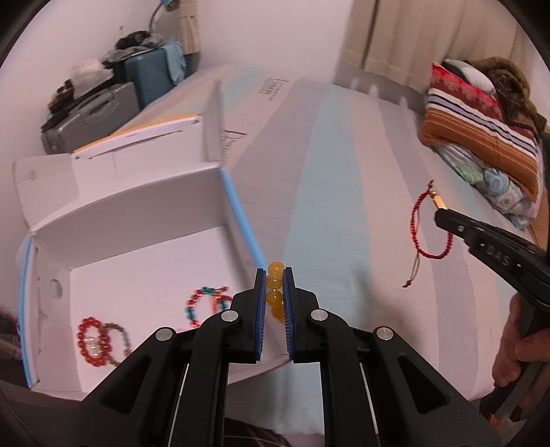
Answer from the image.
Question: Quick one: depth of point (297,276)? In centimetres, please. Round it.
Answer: 31 cm

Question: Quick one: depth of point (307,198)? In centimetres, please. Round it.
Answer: 41 cm

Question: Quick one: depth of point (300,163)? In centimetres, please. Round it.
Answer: 49 cm

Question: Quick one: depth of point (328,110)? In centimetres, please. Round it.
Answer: 75 cm

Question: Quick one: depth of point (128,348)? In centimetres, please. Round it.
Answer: 20 cm

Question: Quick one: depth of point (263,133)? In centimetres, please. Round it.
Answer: 57 cm

